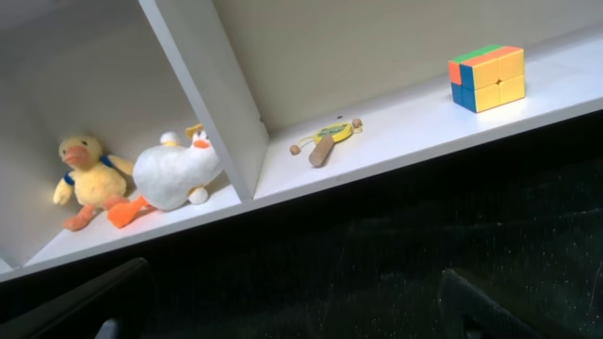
Q: From the fingertips, how would one move along the gripper's axes to arrive at the small two-by-two puzzle cube at pixel <486, 71>? No need to be exact.
A: right: 18 centimetres, up: 2 centimetres, forward: 24 centimetres
